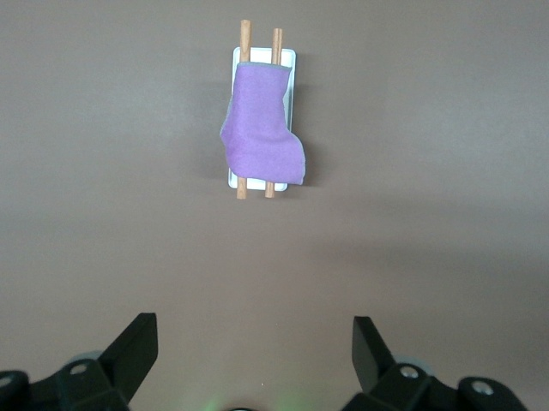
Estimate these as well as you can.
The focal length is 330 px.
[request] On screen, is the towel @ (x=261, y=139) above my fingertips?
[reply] yes
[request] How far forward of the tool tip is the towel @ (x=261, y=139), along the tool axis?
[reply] 31.7 cm
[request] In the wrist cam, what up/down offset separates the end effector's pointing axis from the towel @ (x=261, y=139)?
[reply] up 13.4 cm
